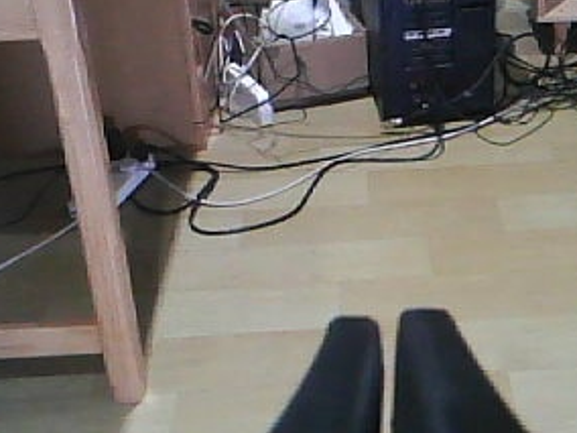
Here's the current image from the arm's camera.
Tell me the distance from the viewpoint to pixel (194, 399). Answer in centimeters. No need to be exact. Return JSON.
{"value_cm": 151}
which one closer to camera, pixel (279, 413) or pixel (502, 421)? Return JSON.
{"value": "pixel (502, 421)"}
Let me know the depth of pixel (334, 204). Answer in centimeters. No need to be exact. Return JSON.
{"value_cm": 194}
camera to pixel (161, 76) distance pls
Answer in centimeters. No need to be exact. Return JSON.
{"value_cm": 207}
Estimate the real-world distance between pixel (334, 204) and pixel (279, 413). Answer in centimeters. No need to be exact. Return JSON.
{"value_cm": 57}
